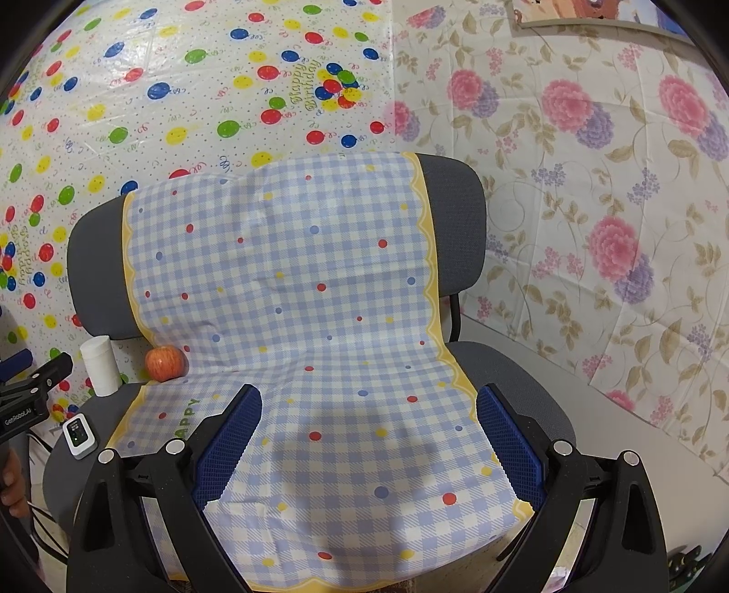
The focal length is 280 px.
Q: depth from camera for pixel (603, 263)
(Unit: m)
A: 0.367 metres
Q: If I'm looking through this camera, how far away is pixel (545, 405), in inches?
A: 13.3 inches
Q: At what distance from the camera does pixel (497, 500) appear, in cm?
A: 22.9 centimetres
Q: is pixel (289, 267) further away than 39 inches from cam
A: no
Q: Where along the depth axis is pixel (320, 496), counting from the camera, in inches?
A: 9.6 inches
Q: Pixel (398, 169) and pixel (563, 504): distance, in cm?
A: 51.5 centimetres
